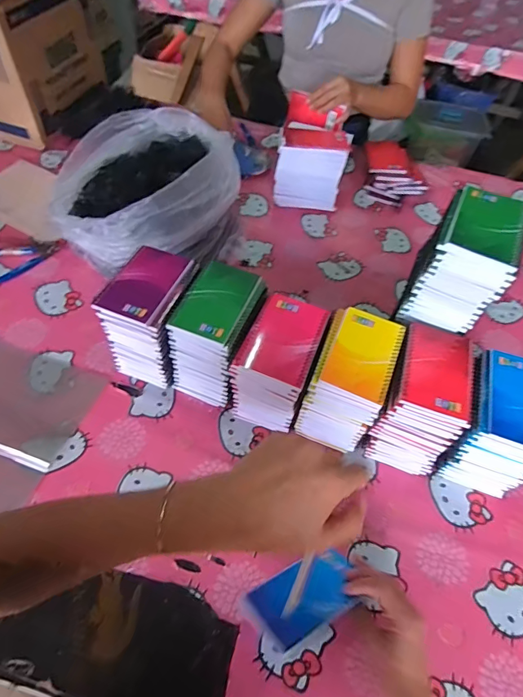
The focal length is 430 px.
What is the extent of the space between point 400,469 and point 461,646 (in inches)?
8.52

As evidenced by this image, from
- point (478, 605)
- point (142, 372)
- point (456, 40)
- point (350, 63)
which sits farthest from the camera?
point (456, 40)

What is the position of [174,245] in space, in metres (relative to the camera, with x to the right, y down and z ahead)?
(-0.155, -0.186, 0.771)

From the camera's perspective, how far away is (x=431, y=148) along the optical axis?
221.0 cm

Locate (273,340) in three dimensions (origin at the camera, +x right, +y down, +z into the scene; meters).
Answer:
(0.015, -0.010, 0.555)

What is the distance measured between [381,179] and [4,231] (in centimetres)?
82.1

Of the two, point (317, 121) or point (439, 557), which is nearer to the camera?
point (439, 557)

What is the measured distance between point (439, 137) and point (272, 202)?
5.393 ft

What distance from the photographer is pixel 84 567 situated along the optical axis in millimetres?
321

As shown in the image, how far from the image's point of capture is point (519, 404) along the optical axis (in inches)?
20.74

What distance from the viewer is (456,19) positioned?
6.245ft

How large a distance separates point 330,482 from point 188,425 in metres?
0.373

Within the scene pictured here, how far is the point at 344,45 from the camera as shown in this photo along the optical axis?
3.486 ft

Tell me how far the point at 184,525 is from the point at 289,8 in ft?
4.051

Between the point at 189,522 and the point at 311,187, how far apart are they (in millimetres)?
792

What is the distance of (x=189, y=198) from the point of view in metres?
0.738

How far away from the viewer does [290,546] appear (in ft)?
1.014

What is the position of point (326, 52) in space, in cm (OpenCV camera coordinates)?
(16.4, -74.6, 108.2)

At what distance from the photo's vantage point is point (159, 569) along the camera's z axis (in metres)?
0.534

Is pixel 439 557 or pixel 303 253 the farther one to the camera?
pixel 303 253

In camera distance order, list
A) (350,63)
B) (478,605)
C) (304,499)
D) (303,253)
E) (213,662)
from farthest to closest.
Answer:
(350,63), (303,253), (478,605), (213,662), (304,499)

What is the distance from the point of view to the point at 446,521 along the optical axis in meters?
0.591
